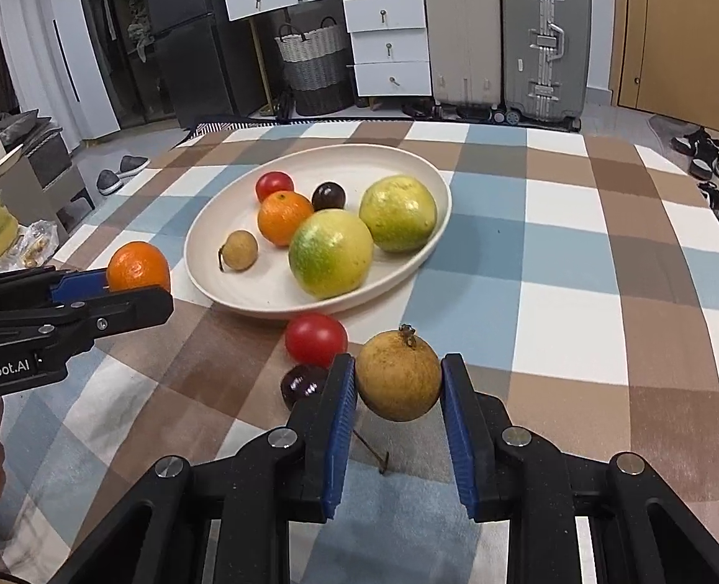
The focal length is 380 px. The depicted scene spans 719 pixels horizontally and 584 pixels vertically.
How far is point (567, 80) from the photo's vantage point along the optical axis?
1183 millimetres

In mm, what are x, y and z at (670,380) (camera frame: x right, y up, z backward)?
(165, -51, -150)

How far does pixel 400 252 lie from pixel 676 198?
267 millimetres

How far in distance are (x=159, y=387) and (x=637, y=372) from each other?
0.276m

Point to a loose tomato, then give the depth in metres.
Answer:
[316, 339], 0.184 metres

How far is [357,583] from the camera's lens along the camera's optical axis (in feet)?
0.403

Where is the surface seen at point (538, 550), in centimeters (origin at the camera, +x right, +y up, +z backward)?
(2.7, -4.2, -4.5)

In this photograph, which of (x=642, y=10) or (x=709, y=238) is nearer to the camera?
(x=709, y=238)

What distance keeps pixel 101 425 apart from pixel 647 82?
2.422 metres

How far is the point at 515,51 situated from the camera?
1.206m

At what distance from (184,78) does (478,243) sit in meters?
2.346

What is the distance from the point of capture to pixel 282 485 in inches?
2.75

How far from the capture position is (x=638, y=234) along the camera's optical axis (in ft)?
0.755

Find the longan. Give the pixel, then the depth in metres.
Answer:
(398,376), 0.107 metres

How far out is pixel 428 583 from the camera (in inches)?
4.64

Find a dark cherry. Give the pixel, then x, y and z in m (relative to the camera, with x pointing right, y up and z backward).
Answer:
[303, 384], at (-0.026, -0.043, -0.172)

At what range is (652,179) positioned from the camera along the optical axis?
0.909 feet

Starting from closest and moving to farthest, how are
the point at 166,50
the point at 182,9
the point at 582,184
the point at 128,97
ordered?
the point at 582,184, the point at 182,9, the point at 166,50, the point at 128,97

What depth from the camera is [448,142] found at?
1.201 ft

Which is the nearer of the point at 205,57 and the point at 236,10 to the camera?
the point at 236,10
